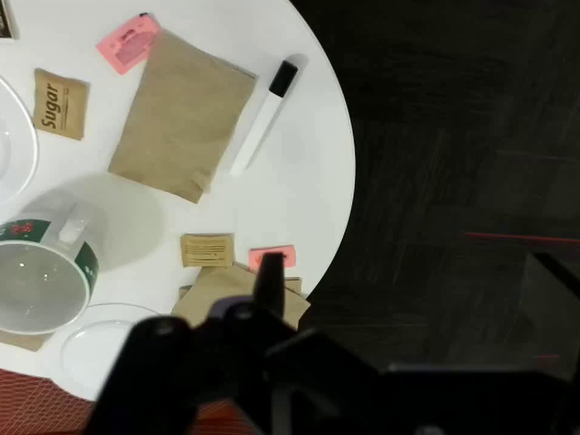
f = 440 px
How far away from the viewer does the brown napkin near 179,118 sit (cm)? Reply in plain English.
The distance from the camera to the brown napkin near 179,118 is 49.2 cm.
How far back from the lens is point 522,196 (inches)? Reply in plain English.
Seen from the camera, point 522,196 lies at a depth of 57.4 in.
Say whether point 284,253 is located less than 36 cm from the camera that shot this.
no
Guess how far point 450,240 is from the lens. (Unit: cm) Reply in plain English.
The distance from the camera to point 450,240 is 150.8 cm.
